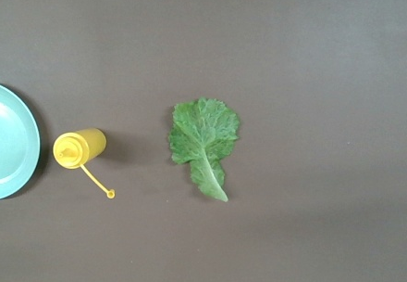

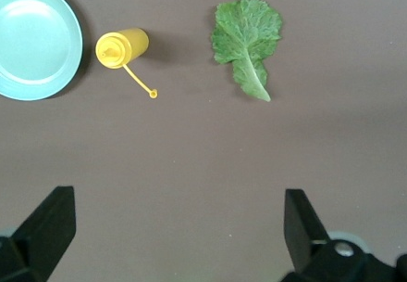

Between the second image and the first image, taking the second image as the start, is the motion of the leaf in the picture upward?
No
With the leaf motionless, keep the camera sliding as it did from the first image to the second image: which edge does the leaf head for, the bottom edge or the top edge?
The top edge
